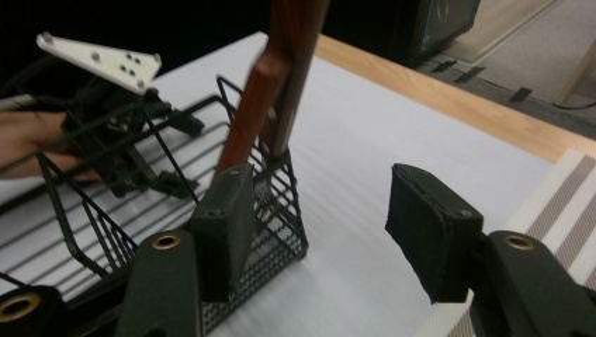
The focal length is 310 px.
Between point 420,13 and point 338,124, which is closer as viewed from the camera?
point 338,124

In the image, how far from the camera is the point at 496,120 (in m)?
0.37

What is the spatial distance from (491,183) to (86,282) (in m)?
0.37

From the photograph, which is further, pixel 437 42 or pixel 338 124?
pixel 437 42

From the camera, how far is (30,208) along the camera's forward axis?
0.32 meters

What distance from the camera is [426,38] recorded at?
1532 mm

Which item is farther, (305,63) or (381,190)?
(381,190)

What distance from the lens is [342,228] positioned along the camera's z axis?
0.883ft

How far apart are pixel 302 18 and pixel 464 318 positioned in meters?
0.22

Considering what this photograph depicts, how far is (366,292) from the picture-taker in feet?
0.75

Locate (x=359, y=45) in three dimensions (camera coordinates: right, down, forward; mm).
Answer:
(329, -652, 1603)

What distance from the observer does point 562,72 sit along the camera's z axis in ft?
4.99

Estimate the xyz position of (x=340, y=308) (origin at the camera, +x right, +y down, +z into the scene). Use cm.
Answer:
(3.3, 10.3, 22.4)

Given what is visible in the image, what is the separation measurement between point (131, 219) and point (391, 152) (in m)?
0.27

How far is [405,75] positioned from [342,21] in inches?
49.74

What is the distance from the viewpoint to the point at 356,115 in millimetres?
369

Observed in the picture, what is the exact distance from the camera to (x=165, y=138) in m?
0.37
